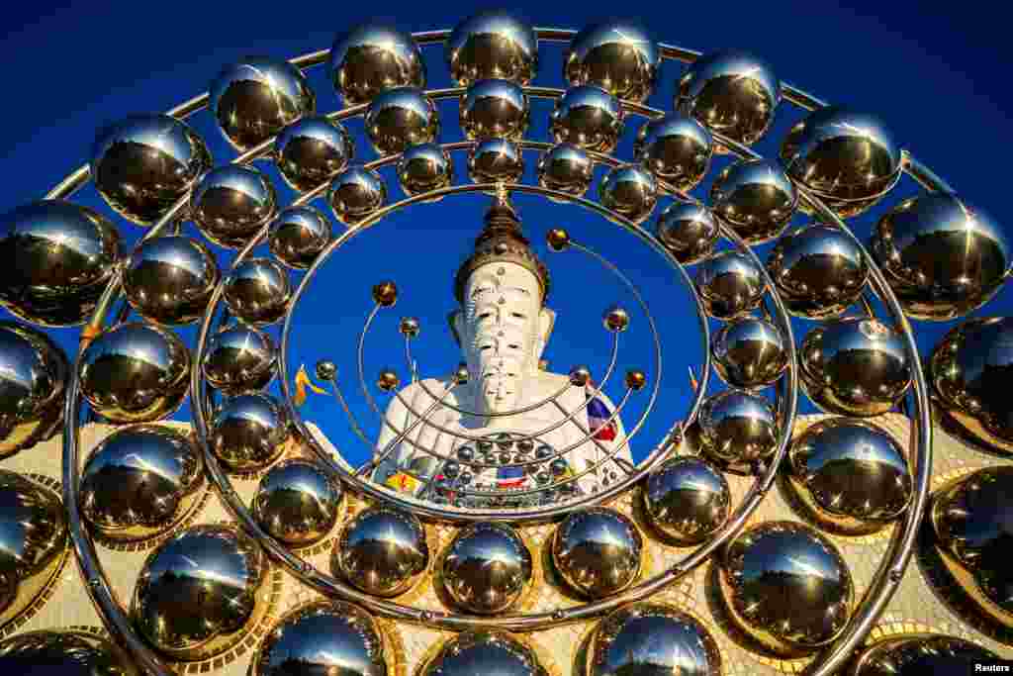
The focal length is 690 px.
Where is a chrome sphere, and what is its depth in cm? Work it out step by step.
Position in the image: (200, 592)
Opposite edges: (150, 642), (250, 538)
Span in pixels = √((250 - 150)² + (642 - 538)²) = 144 px
Physical span ≈ 26.0 cm
Depth = focal length · physical span / span in pixels = 690 · 26.0 / 144 = 124.6 cm
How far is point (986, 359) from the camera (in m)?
1.341
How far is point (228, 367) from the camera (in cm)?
156.2
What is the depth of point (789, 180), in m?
1.688
